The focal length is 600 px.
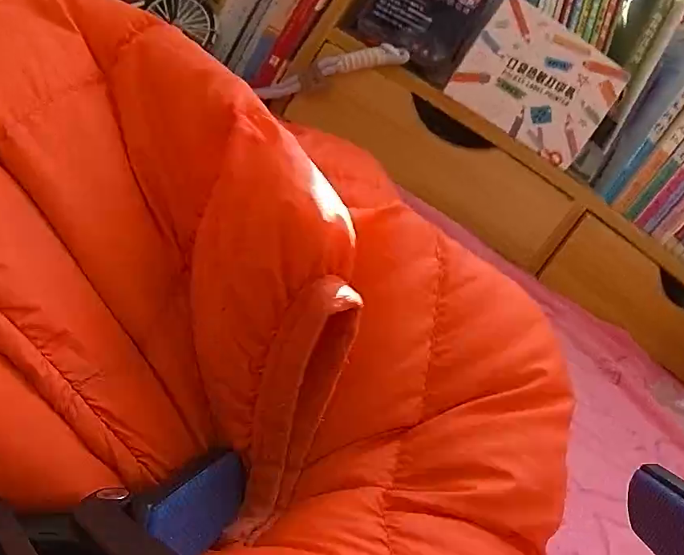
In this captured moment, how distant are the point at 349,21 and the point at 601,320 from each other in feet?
1.024

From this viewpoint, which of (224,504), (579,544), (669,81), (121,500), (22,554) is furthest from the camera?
(669,81)

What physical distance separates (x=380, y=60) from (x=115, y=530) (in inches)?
15.40

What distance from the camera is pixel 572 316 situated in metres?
0.438

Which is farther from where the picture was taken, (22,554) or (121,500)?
(121,500)

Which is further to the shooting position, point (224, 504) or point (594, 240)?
point (594, 240)

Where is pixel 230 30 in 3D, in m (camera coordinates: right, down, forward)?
(-0.100, -0.209, 0.474)

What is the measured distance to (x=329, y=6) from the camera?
1.407 feet

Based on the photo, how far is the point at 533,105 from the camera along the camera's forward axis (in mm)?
419

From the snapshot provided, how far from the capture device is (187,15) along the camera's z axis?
45.8cm

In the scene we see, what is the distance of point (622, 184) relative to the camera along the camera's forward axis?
0.450 metres

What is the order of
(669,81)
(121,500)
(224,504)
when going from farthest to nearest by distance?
(669,81) > (224,504) > (121,500)

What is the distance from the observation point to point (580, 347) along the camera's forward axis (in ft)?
1.327

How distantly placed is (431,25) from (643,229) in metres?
0.240

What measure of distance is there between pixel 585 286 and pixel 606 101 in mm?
149

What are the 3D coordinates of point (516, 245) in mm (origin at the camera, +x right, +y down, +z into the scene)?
(135, -26, 455)

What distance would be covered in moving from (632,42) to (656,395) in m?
0.301

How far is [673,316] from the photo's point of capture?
0.443 metres

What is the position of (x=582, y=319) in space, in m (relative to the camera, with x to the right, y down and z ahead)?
(0.188, 0.031, 0.443)

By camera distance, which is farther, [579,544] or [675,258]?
[675,258]

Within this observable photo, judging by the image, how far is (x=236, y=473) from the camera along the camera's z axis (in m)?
0.123

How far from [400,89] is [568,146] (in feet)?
0.442

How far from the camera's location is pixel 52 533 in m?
0.081
